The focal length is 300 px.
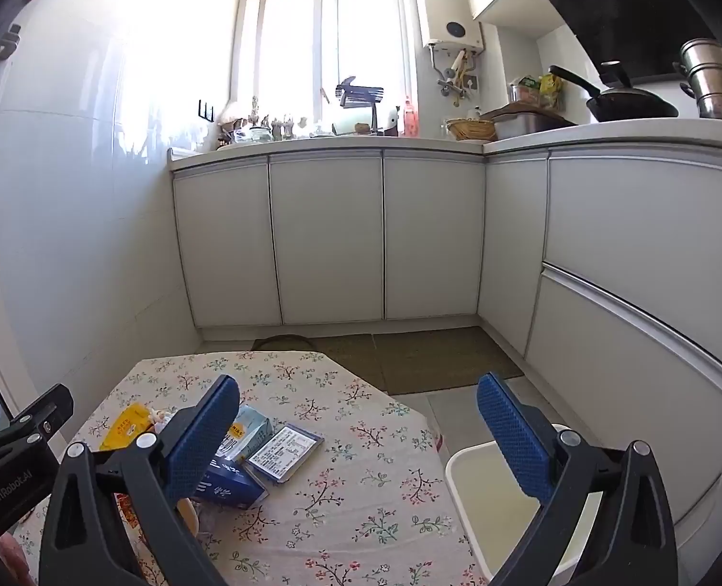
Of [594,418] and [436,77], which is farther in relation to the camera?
[436,77]

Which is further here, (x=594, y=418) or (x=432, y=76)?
(x=432, y=76)

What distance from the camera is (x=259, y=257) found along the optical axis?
1.025 m

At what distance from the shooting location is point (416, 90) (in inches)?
51.86

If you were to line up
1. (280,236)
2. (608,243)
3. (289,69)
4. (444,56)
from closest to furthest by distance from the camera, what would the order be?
(608,243), (280,236), (444,56), (289,69)

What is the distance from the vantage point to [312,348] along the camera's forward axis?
3.653 ft

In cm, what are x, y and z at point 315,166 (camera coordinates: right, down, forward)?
(-15.5, -43.2, 93.7)

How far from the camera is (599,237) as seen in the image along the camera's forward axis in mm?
484

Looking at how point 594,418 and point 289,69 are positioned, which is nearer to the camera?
point 594,418

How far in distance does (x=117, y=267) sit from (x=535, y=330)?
1.226 metres

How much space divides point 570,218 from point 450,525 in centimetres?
69.0

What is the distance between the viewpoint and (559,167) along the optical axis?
58.0 centimetres

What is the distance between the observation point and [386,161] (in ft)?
3.124

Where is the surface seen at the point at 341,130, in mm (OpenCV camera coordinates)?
(-93, -770, 1251)

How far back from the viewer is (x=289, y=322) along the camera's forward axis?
112.5cm

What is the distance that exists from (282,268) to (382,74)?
1.305 metres

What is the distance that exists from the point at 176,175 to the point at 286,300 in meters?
0.656

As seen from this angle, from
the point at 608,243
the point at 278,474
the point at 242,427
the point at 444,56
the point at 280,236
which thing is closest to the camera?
the point at 278,474

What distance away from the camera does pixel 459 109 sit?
1.354 m

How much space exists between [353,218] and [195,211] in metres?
0.590

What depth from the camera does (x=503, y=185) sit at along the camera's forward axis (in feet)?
2.851

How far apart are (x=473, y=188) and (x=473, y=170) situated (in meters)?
0.072

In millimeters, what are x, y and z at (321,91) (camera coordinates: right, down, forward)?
(-221, -1149, 1385)
